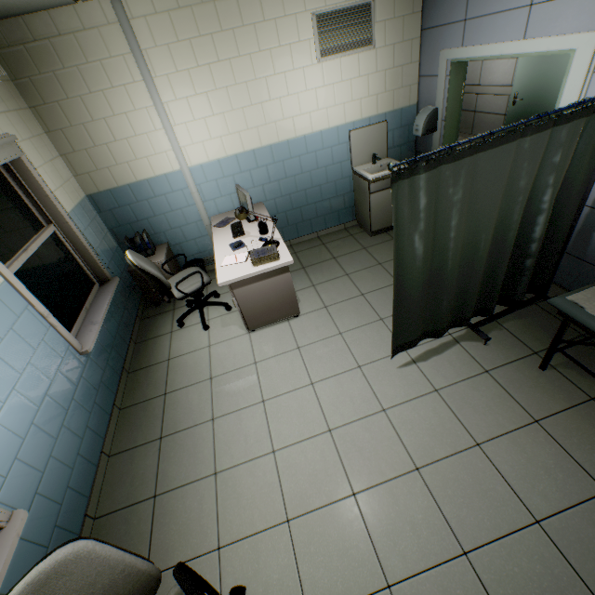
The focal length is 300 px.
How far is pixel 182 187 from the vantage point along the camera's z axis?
4.18 m

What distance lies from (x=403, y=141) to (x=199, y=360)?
437 cm

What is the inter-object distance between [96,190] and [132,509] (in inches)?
147

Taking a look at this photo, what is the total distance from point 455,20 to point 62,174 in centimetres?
485

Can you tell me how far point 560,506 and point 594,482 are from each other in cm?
30

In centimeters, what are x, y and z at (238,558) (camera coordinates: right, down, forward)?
(-39, 174, 199)

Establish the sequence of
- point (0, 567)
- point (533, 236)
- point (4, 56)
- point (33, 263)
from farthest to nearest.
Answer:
1. point (4, 56)
2. point (33, 263)
3. point (533, 236)
4. point (0, 567)

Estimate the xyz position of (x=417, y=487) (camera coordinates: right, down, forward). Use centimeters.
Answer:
(85, 134, 210)

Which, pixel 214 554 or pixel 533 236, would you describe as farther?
pixel 533 236

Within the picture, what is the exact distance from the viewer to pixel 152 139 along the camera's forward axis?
3773 millimetres

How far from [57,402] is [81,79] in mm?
3402

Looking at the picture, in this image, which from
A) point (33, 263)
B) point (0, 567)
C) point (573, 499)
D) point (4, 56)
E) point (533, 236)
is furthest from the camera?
point (4, 56)

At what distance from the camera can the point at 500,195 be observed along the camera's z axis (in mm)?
2115

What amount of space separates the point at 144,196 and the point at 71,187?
2.66 feet

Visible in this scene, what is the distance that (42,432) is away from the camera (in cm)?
216

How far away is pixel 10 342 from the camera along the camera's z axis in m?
2.15

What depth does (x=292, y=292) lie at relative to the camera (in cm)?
343

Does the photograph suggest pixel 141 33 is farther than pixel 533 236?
Yes

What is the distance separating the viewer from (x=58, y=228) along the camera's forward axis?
328 cm

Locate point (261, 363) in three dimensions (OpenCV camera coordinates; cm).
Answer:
(-39, 72, 325)

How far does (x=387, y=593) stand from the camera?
173 cm

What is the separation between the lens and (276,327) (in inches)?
143
